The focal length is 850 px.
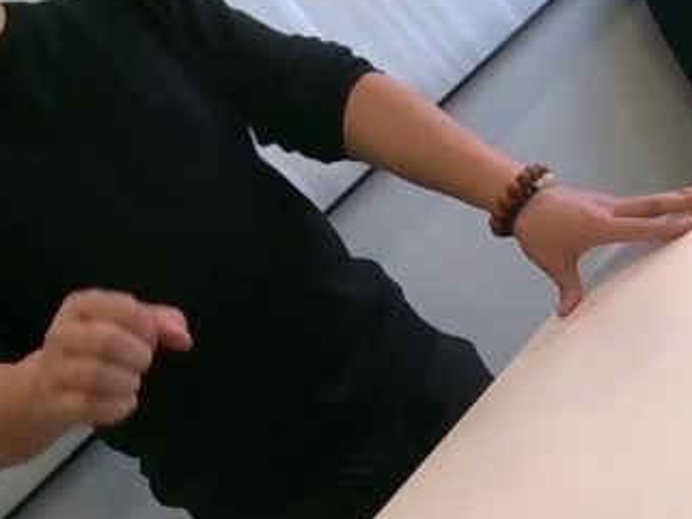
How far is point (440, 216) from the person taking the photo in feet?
5.272

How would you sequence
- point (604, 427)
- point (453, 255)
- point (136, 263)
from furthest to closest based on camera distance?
point (453, 255), point (136, 263), point (604, 427)

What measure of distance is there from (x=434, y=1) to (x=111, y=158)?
98.4 centimetres

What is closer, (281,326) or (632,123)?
(281,326)

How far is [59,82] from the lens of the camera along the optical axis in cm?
86.5

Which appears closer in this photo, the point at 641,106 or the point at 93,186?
the point at 93,186

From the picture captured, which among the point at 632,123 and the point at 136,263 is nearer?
the point at 136,263

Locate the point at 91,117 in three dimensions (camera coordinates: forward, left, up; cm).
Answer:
(86.0, 24.7, 13.6)

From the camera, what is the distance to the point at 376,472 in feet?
3.006

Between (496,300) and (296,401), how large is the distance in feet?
2.612

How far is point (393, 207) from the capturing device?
157.7cm

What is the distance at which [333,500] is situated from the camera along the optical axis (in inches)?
36.10

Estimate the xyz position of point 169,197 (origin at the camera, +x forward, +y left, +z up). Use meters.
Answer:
(0.860, 0.173, 0.060)

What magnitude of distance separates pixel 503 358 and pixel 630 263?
2.718 feet

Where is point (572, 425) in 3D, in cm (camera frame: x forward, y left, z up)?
(58.6, -16.1, -11.8)

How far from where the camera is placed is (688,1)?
1739mm

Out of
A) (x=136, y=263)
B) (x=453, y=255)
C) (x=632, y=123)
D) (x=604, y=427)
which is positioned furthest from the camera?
(x=632, y=123)

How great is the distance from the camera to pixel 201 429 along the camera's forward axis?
0.891 metres

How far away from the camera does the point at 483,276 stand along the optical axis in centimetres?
161.3

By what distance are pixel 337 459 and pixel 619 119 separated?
1.176 meters

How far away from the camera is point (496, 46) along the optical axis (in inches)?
67.01

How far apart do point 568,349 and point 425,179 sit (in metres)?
0.247

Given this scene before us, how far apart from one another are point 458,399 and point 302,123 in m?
0.351
